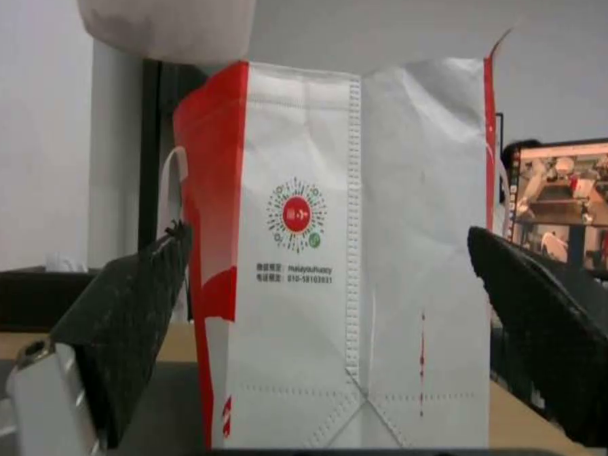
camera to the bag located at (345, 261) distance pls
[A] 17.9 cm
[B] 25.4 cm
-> B
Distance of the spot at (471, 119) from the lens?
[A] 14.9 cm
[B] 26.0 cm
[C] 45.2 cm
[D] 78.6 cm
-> B
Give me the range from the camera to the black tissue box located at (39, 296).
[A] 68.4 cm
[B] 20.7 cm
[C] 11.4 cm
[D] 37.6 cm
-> A
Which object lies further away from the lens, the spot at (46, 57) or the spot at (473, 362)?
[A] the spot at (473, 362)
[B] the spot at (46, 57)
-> B
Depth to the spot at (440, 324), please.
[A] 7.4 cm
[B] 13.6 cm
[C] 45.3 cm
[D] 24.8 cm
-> D
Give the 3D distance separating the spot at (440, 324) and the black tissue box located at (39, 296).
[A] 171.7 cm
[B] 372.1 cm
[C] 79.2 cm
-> C
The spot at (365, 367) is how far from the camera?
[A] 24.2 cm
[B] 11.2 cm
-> A
